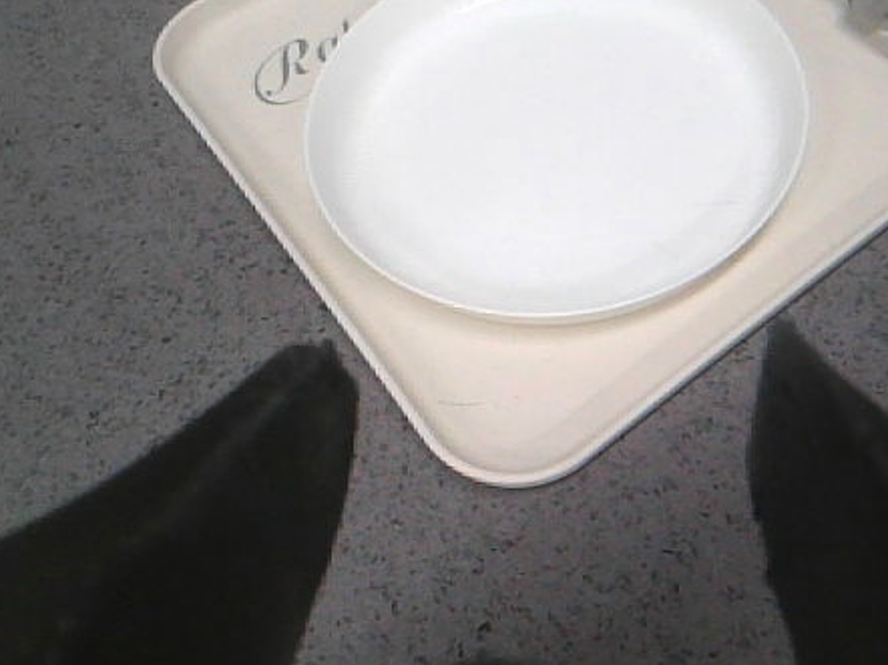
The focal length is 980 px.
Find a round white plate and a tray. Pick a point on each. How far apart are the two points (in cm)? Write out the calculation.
Round white plate: pixel (557, 125), depth ≈ 37.9 cm
Tray: pixel (517, 404), depth ≈ 31.3 cm
Offset in the image plane ≈ 9.4 cm
Depth offset = 37.9 - 31.3 = 6.6 cm
Straight-line distance = √(offset in the image plane² + depth offset²) = √(9.4² + 6.6²) = 11.5 cm
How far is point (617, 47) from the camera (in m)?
0.40
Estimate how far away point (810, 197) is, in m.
0.35
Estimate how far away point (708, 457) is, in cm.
29.8
